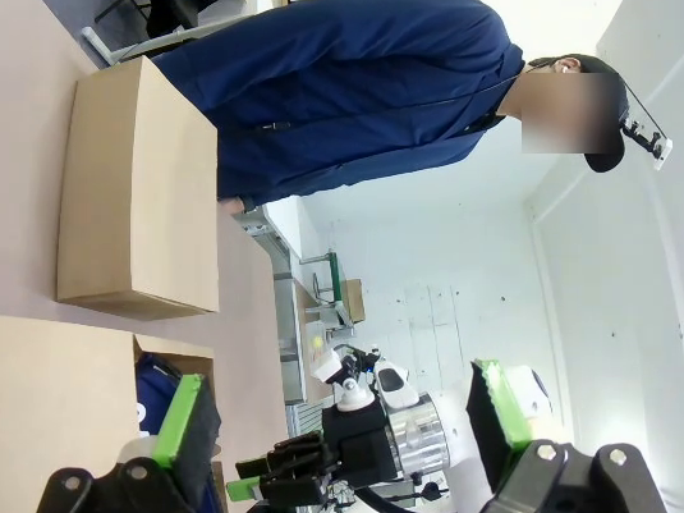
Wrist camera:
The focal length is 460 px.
Prompt: Looking at this photo, what's the depth of the smaller tan cardboard box at [138, 193]? In centimeters, please. Use a full sentence.
Response: The distance from the camera to the smaller tan cardboard box at [138, 193] comes out to 37.8 centimeters.

Prompt: Which is at a greater distance from the camera, pixel [380, 386] or pixel [389, 96]? Use a full sentence.
Response: Given pixel [380, 386] and pixel [389, 96], the farther one from the lens is pixel [389, 96].

Prompt: Looking at this photo, what's the depth of pixel [160, 174]? In centimeters, please. Use a full sentence.
Response: Judging by eye, pixel [160, 174] is 42.0 centimeters from the camera.

Prompt: how far between the smaller tan cardboard box at [138, 193] and pixel [63, 206]
In centimeters, please. Use a full sentence.
Response: Measured point to point, the smaller tan cardboard box at [138, 193] and pixel [63, 206] are 8.1 centimeters apart.

Prompt: What distance separates pixel [248, 270] from the camera? In centimeters, please. Use a full sentence.
Response: From where the picture was taken, pixel [248, 270] is about 102.6 centimeters away.

Prompt: Under 51 centimeters from the camera, pixel [422, 120]? Reply YES or NO.
Response: NO

